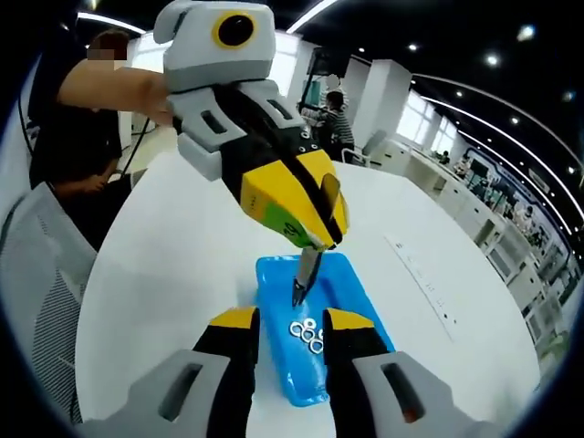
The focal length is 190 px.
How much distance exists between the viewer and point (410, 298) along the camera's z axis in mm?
277

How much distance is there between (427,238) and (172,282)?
23.85 inches

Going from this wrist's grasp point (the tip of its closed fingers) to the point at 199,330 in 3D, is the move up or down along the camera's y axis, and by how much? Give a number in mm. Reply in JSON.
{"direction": "down", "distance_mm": 59}

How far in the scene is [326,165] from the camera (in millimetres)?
99

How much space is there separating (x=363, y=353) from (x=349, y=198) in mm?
488

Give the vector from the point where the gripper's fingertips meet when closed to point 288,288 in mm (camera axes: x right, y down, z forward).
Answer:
(-10, 27, 122)

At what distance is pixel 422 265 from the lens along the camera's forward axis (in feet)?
1.18

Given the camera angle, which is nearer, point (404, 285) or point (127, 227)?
point (127, 227)

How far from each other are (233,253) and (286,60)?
14.679ft

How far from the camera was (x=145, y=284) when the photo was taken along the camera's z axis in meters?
0.19

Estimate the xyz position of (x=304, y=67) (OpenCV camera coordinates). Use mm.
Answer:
(243, -3395, 3201)

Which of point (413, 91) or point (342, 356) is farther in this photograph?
point (413, 91)

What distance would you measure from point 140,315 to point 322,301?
0.24 m

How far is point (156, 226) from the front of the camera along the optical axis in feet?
0.88

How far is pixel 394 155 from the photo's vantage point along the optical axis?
2.71 metres

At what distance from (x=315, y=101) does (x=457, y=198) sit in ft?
6.51

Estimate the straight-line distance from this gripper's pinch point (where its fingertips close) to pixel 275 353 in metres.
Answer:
0.08

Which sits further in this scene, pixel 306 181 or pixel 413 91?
pixel 413 91

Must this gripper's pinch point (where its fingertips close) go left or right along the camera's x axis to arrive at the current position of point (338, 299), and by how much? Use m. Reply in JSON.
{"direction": "right", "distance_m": 0.057}

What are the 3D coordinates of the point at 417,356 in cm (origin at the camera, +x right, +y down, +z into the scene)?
(18.2, 19.7, 18.7)

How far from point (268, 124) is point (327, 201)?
5.9 cm

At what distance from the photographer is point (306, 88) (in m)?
1.47

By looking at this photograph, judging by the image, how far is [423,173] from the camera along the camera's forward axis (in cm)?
267.8

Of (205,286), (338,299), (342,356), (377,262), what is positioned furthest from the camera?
(377,262)

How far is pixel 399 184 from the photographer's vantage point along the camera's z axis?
0.79m

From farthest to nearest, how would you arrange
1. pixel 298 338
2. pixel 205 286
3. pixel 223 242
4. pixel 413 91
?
pixel 413 91, pixel 223 242, pixel 205 286, pixel 298 338

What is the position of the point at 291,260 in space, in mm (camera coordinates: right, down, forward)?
(-2, 45, 228)
